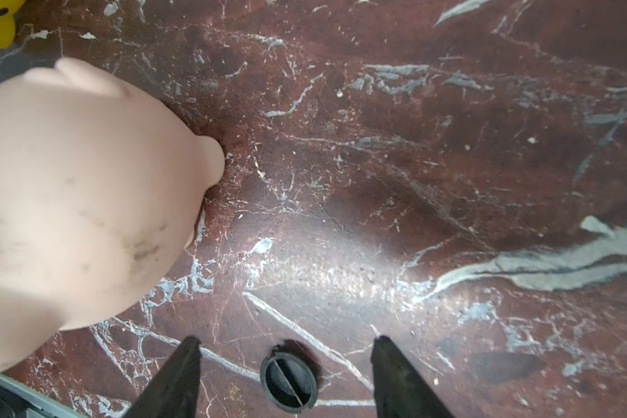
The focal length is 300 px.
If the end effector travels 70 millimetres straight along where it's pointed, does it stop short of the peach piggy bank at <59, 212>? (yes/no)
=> no
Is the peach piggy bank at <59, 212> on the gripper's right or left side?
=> left
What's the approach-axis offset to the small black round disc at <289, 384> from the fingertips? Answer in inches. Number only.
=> 1.8
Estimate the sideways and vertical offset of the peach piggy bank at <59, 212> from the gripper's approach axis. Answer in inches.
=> 3.2 left and 1.2 up
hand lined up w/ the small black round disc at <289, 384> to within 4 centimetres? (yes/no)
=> no
